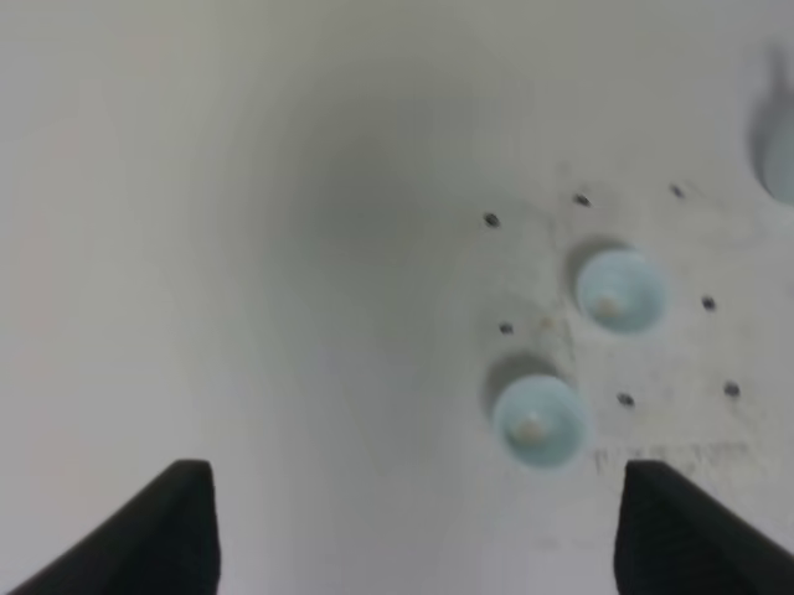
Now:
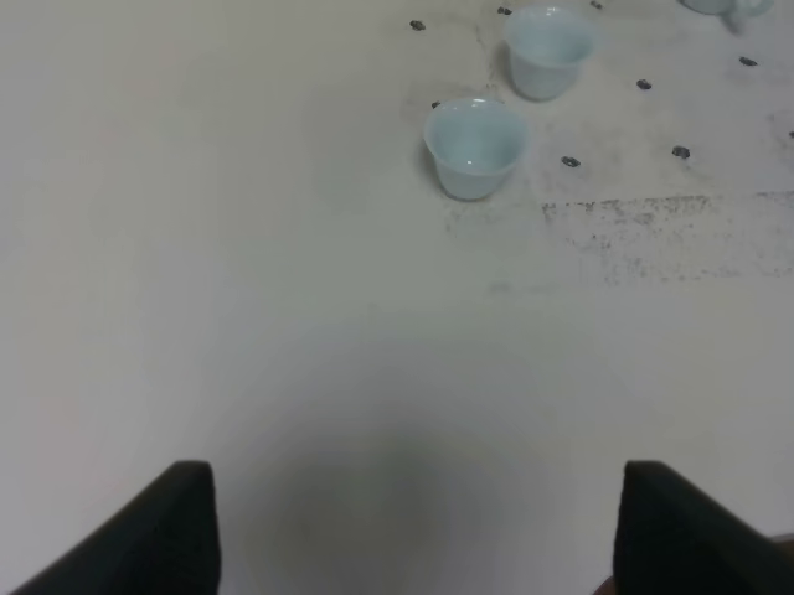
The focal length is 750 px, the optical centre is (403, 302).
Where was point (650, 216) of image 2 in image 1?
[693, 465]
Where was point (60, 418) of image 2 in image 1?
out of view
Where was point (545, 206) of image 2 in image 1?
[597, 452]
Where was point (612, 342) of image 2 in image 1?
out of view
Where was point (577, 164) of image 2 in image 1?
[631, 402]
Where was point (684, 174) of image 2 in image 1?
[730, 416]
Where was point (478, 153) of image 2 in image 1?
[543, 407]
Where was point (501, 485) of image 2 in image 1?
out of view
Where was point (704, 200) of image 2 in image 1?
[743, 448]
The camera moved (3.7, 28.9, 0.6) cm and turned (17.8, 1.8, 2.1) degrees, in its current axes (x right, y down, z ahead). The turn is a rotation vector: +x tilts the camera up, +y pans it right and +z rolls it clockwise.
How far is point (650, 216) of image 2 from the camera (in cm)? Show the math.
In image 1: (693, 465)
Lens distortion: small
Without the rotation = (693, 465) rotated by (-17.8, -1.8, -2.1) degrees = (711, 720)
Shift in y = 720 - 216 = 504 px
Pixels from centre = 720 - 302 = 418 px
Depth = (focal length * move down - pixels from centre * move ahead) / shift = (750 * 28.9 - 418 * 0.6) / 504 = (21675 - 250.8) / 504 = 21424.2 / 504 = 42.5 cm
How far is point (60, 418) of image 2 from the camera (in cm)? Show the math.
In image 1: out of view, so can't triangulate
Depth ≈ 34.3 cm
